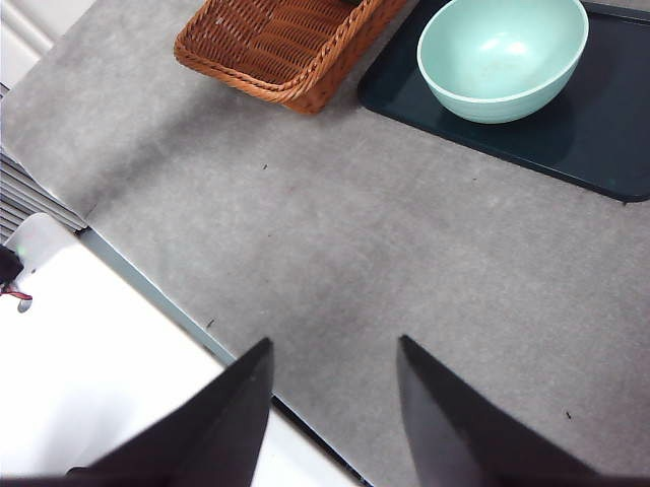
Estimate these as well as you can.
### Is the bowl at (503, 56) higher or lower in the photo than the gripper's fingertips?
The bowl at (503, 56) is higher in the photo.

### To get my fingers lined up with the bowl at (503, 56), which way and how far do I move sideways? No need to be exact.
14 cm right, roughly.

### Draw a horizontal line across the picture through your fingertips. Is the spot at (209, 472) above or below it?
The spot at (209, 472) appears below the fingertips in the picture.

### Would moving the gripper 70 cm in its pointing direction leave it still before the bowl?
no

